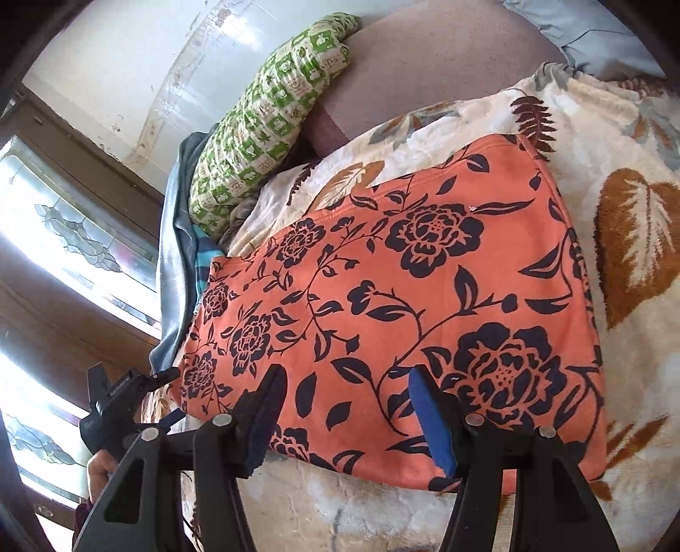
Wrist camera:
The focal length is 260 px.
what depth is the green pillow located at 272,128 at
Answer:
15.0 inches
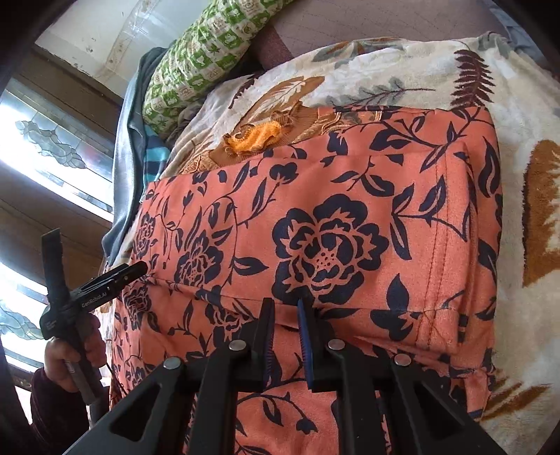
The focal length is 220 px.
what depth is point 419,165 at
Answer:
4.3 inches
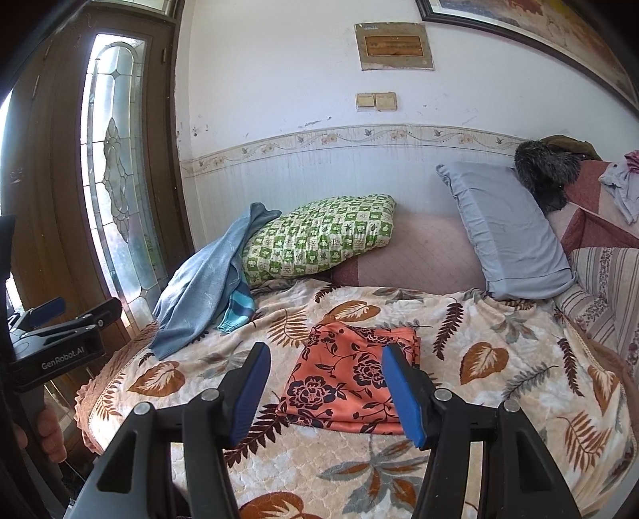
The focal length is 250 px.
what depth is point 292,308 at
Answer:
28.4 inches
